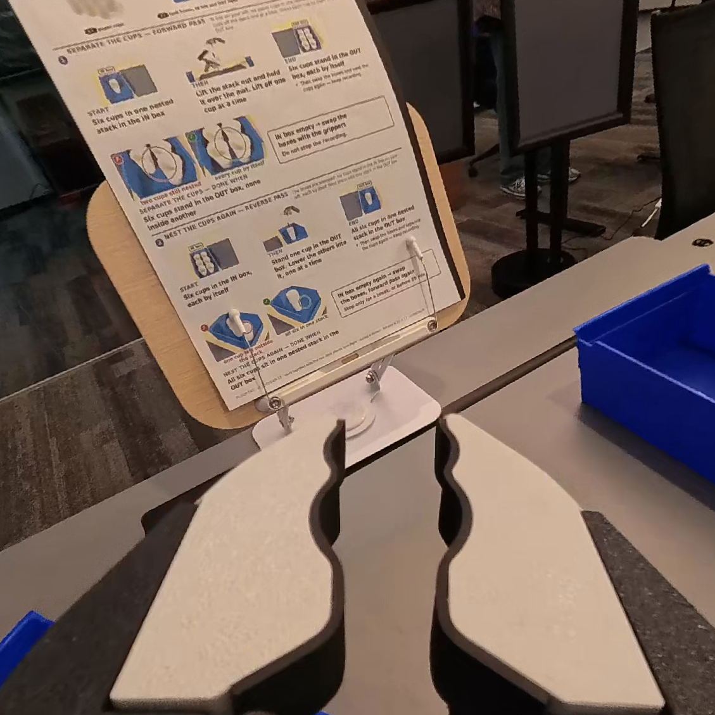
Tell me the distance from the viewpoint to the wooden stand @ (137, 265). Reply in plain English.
The wooden stand @ (137, 265) has a depth from the camera of 0.478 metres.
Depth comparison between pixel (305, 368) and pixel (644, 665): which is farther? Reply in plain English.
Comparing pixel (644, 665) and pixel (305, 368), the more distant object is pixel (305, 368).
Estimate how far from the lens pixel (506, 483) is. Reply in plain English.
Pixel (506, 483) appears at a camera distance of 0.097 metres.
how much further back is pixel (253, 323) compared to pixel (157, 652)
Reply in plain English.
Relative to the camera, pixel (253, 323) is deeper than pixel (157, 652) by 0.449 metres.
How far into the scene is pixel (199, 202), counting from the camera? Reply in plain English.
Pixel (199, 202) sits 0.495 metres from the camera.
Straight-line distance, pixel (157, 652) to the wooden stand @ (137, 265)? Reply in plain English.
The distance of pixel (157, 652) from the wooden stand @ (137, 265) is about 0.459 metres.
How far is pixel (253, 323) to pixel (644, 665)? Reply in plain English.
Straight-line distance, pixel (253, 323) to pixel (644, 665): 0.479 metres.
